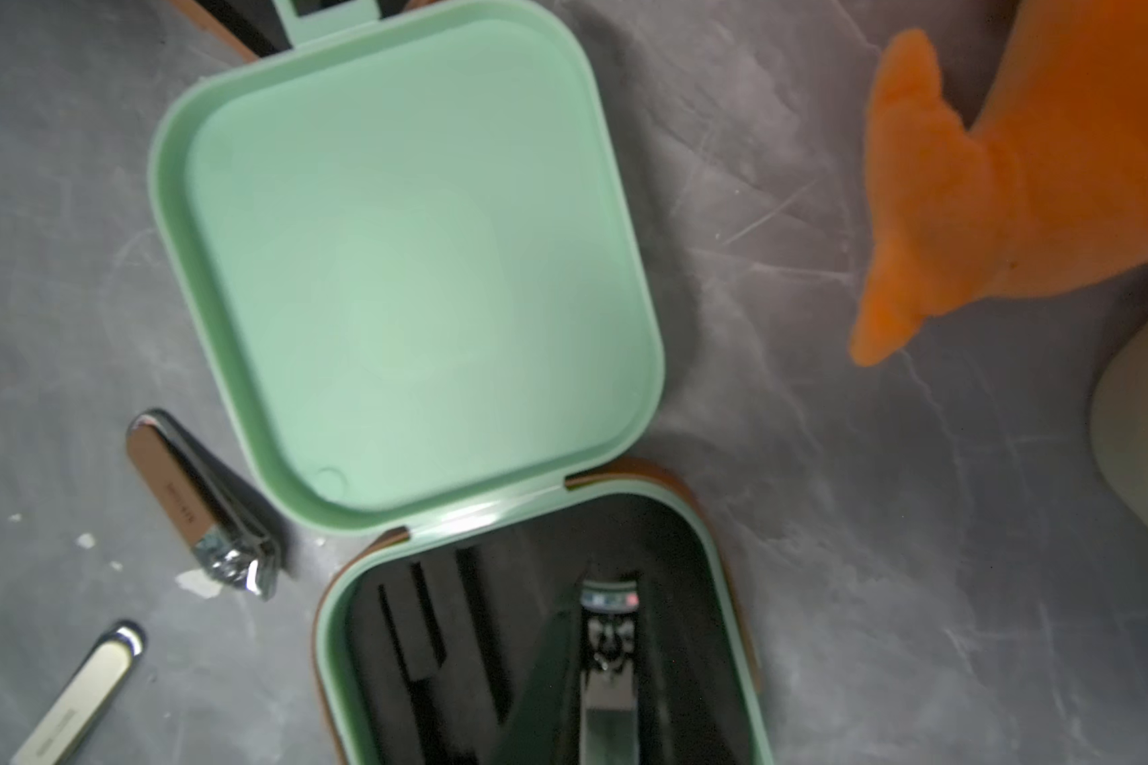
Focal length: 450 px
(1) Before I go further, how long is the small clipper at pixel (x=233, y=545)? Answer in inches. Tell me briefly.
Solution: Measured end to end, the small clipper at pixel (x=233, y=545) is approximately 2.5 in.
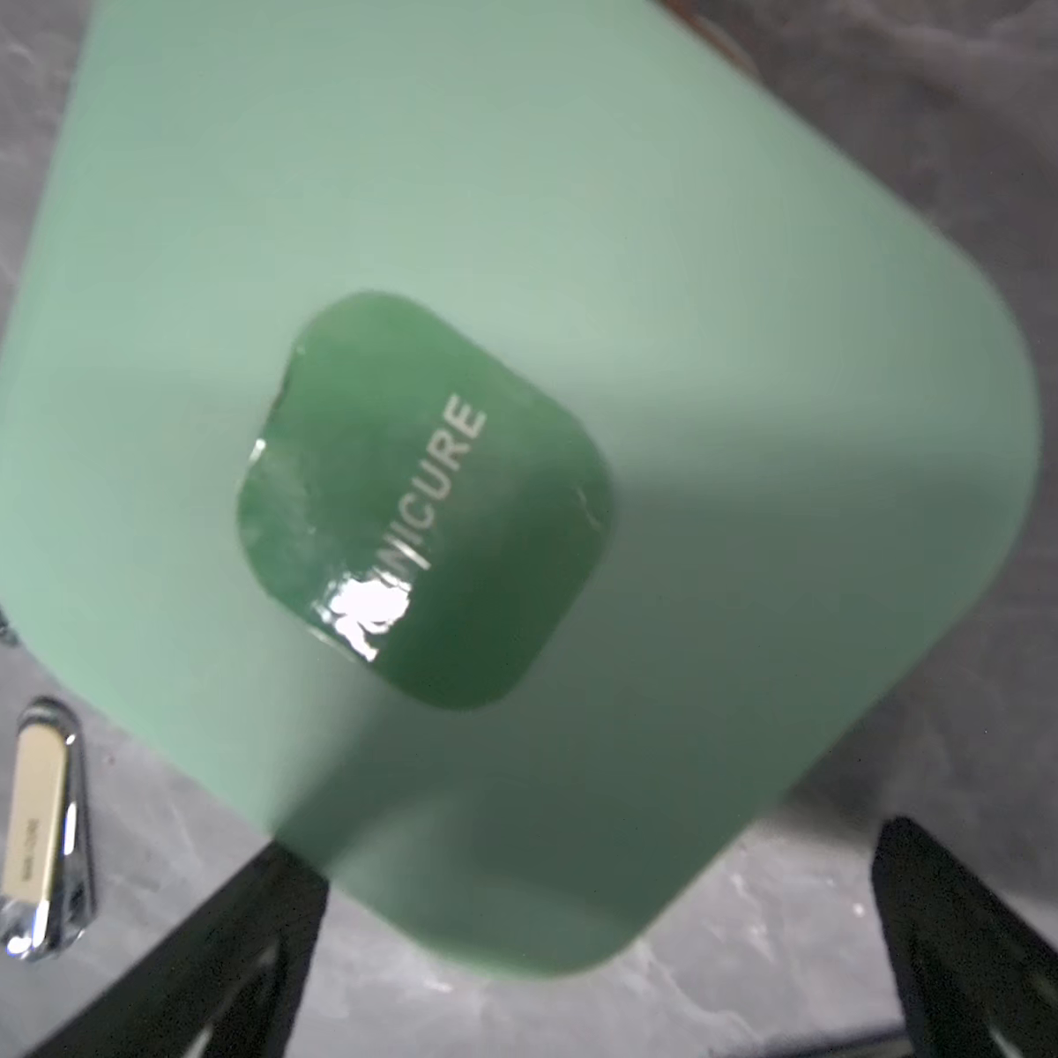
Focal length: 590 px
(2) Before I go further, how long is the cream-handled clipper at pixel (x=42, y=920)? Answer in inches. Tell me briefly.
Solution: Measured end to end, the cream-handled clipper at pixel (x=42, y=920) is approximately 2.2 in.
